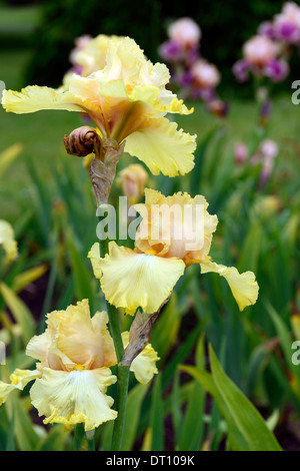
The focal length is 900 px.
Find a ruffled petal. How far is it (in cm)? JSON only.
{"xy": [135, 278], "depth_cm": 76.9}
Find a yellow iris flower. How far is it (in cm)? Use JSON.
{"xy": [164, 255], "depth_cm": 81.1}
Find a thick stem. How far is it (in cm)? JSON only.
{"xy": [121, 369], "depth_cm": 81.4}
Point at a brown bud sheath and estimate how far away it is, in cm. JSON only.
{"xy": [82, 141], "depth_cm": 79.4}
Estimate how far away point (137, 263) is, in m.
0.783
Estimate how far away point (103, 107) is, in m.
0.811
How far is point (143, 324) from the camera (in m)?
0.822
